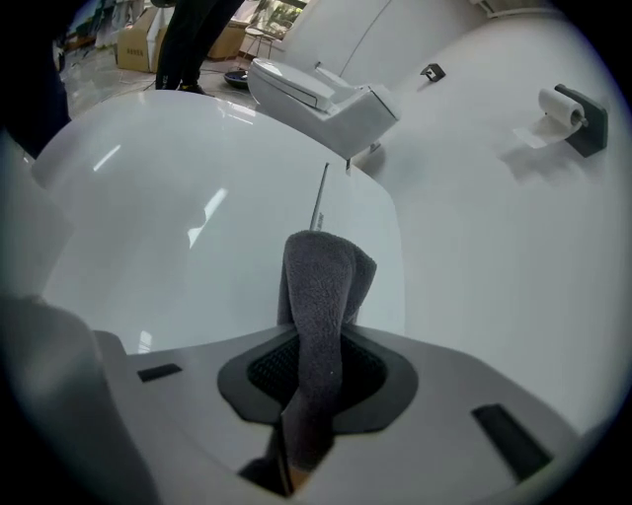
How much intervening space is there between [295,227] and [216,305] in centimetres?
10.8

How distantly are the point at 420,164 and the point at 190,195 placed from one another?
666 mm

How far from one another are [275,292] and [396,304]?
180 mm

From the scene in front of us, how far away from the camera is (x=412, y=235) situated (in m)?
0.381

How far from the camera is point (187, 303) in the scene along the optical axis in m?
0.092

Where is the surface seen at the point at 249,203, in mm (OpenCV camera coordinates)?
(-72, -50, 144)

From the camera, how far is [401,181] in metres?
0.506

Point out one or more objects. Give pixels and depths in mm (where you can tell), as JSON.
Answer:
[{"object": "glossy lid", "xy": [293, 87]}, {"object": "cloth", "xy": [321, 287], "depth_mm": 95}]

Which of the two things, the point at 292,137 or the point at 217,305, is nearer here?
the point at 217,305

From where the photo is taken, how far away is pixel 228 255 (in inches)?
4.72

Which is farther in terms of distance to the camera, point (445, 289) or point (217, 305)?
point (445, 289)

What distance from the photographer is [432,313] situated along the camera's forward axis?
0.255 m

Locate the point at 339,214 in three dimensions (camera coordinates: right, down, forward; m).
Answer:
(0.028, -0.052, 0.203)

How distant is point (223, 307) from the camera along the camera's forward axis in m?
0.105

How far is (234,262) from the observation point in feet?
0.396

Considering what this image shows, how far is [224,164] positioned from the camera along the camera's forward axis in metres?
0.140

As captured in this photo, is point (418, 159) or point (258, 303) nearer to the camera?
point (258, 303)

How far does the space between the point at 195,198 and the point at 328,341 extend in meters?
0.169
